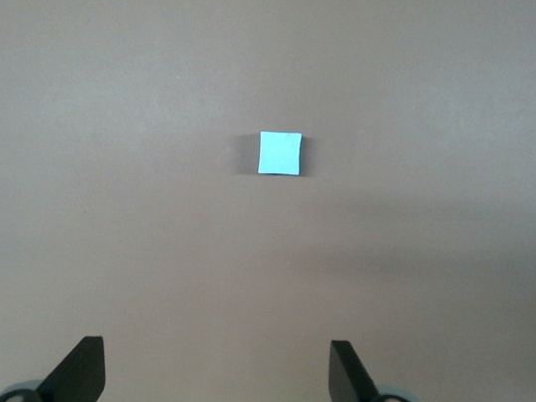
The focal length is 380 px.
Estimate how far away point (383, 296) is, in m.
0.631
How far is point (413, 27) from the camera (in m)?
0.560
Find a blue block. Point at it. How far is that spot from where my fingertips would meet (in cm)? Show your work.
Where the fingertips would meet: at (217, 362), depth ≈ 16.4 cm
Blue block: at (279, 146), depth ≈ 54.3 cm
Forward = object depth - fingertip depth = 54.3 - 16.4 = 37.9 cm
Right of the fingertips ≈ 6.4 cm
Down from the fingertips ≈ -16.3 cm
Total distance = √(forward² + right² + down²) = √(37.9² + 6.4² + (-16.3)²) = 41.7 cm
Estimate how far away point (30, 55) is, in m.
0.600
